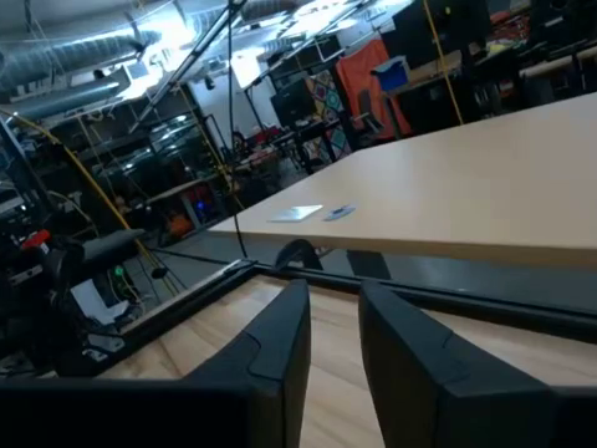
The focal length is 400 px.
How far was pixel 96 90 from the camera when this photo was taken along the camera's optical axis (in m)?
4.812

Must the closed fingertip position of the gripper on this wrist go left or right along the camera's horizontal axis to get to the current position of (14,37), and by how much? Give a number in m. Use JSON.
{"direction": "left", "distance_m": 2.678}

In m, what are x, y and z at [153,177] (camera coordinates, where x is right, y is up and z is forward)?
(-1.767, 0.568, 4.905)

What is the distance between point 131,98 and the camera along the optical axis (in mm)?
4920

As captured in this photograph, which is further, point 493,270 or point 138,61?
point 138,61

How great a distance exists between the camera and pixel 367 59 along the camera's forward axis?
3405mm

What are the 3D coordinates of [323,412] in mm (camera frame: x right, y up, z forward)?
(23, -171, 365)

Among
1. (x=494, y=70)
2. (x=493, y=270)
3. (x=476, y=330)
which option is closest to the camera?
(x=476, y=330)

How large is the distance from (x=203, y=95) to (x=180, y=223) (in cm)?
168.6

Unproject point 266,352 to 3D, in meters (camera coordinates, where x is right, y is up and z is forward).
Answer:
(-0.005, -0.021, 0.066)

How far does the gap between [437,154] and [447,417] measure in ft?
3.378

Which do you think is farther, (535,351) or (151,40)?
(151,40)

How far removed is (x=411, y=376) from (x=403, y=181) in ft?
2.802

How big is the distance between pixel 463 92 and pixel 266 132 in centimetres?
252.6

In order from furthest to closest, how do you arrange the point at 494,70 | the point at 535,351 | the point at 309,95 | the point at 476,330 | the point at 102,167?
the point at 102,167 → the point at 309,95 → the point at 494,70 → the point at 476,330 → the point at 535,351

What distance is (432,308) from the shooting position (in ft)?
1.521

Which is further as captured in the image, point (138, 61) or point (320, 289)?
point (138, 61)

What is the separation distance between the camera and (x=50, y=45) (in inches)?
157.24

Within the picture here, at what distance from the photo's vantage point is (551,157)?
0.661 meters

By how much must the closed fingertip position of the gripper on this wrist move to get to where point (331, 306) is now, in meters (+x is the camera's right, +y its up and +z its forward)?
(0.037, -0.095, 0.452)

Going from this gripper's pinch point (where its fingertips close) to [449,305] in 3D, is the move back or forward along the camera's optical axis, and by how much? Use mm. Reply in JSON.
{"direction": "forward", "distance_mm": 332}

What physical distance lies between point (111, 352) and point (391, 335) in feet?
2.267

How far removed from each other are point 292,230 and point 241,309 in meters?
0.249

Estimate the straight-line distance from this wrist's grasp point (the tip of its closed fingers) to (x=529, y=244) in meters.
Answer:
0.399

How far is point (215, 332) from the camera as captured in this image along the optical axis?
2.055 feet

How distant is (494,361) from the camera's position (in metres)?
0.065

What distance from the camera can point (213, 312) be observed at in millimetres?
709
